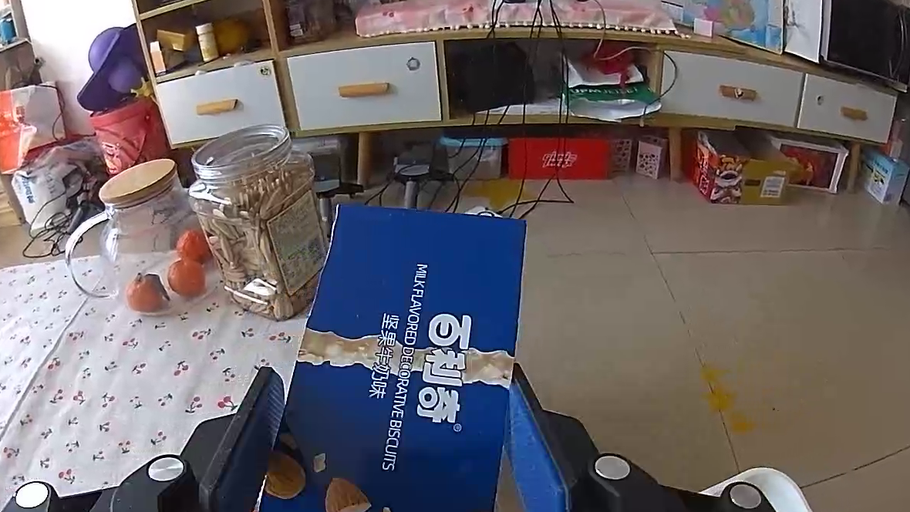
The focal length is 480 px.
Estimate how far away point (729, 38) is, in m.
0.98
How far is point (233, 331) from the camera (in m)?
0.41
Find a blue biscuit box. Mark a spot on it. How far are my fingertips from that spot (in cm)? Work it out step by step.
Where the fingertips would meet: pixel (396, 392), depth ≈ 12.9 cm
Blue biscuit box: pixel (389, 447), depth ≈ 10.5 cm
Ahead = object depth − fingertip depth = 10.5 − 12.9 = -2.4 cm
Right of the fingertips ≈ -0.2 cm
Down from the fingertips ≈ 0.7 cm
Total distance = √(ahead² + right² + down²) = √((-2.4)² + (-0.2)² + 0.7²) = 2.5 cm
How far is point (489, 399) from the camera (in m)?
0.11
